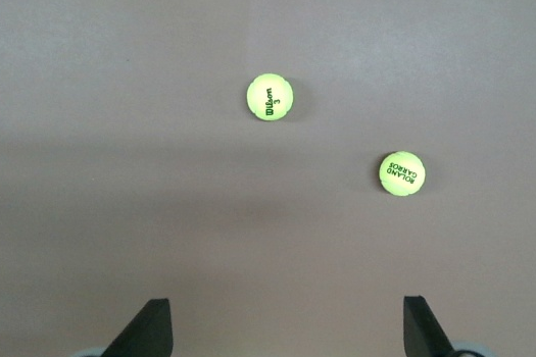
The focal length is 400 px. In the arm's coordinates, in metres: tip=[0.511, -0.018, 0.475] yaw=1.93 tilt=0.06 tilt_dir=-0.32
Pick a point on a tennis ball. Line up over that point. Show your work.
Tennis ball: at (269, 92)
Spot straight below the gripper: (314, 150)
Offset right in the image ≈ -0.062 m
Offset up in the image ≈ 0.093 m
Image right, in the arm's axes = (cos(yaw), sin(yaw)) = (cos(1.93), sin(1.93)) = (-0.352, 0.936)
Image up, in the arm's axes = (-sin(yaw), cos(yaw)) = (-0.936, -0.352)
Move = offset right × image right + offset up × image up = -0.062 × (-0.352, 0.936) + 0.093 × (-0.936, -0.352) = (-0.065, -0.091) m
Target = tip + move = (0.511, -0.018) + (-0.065, -0.091) = (0.446, -0.109) m
Distance to move = √((-0.065)² + (-0.091)²) = 0.112 m
Lined up before moving (within 0.02 m)? 0.112 ≥ 0.02, so no
